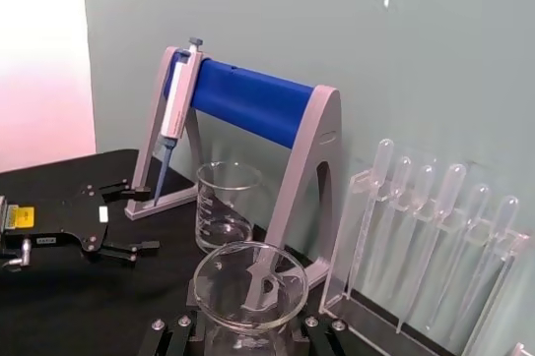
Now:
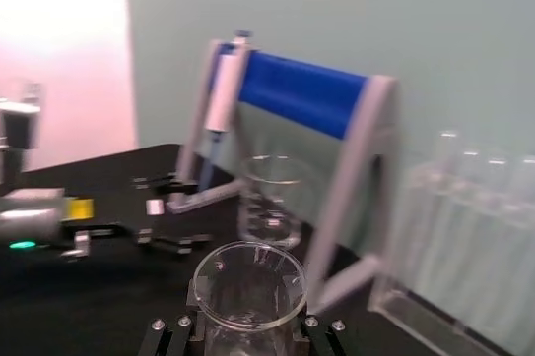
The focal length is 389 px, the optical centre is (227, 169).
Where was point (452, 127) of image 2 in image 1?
[393, 136]
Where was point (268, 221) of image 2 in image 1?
[225, 227]
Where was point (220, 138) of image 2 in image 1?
[174, 144]
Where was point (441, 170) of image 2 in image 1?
[381, 177]
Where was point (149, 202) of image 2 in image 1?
[100, 209]
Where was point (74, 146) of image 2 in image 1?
[28, 151]
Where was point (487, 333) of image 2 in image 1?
[425, 332]
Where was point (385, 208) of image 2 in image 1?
[333, 214]
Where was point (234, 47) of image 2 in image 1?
[189, 55]
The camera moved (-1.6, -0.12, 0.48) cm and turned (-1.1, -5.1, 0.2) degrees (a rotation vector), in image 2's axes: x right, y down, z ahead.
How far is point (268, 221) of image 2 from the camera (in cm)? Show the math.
In image 1: (225, 227)
Lens distortion: small
Corrected for the turn = (225, 227) rotated by (1.1, 5.1, -0.2) degrees = (260, 220)
Parallax in x = 260 - 268 = -8 px, too small to triangulate
Depth ≈ 54.2 cm
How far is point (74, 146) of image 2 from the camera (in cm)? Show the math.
In image 1: (28, 151)
Lens distortion: small
Corrected for the turn = (28, 151) rotated by (1.1, 5.1, -0.2) degrees = (70, 145)
Parallax in x = 70 - 74 = -4 px, too small to triangulate
Depth ≈ 109.2 cm
